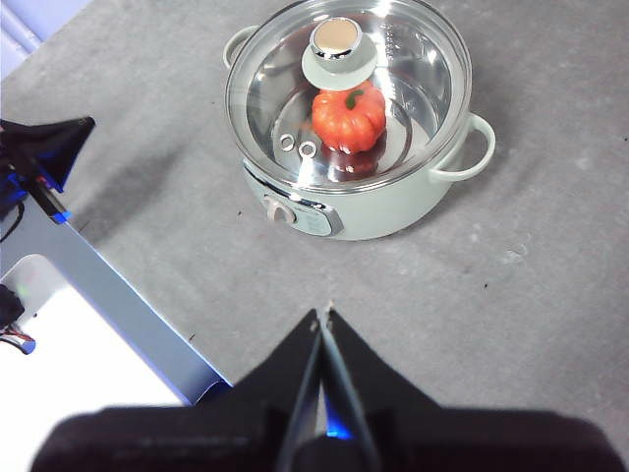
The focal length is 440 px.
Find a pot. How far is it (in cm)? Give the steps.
Pixel: (394, 212)
Edge pixels: (240, 151), (471, 76)
Apparent size = √((471 − 240)² + (151 − 76)²) = 243 px
Actual size ≈ 22.6 cm
Distance = focal length × actual size / apparent size = 440 × 22.6 / 243 = 40.9 cm
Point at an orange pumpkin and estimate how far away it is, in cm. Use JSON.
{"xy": [348, 118], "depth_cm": 45.8}
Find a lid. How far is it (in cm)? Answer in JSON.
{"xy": [344, 99], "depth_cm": 45.6}
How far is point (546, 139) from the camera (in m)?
0.528
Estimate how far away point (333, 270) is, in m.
0.509
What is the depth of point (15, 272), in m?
0.562
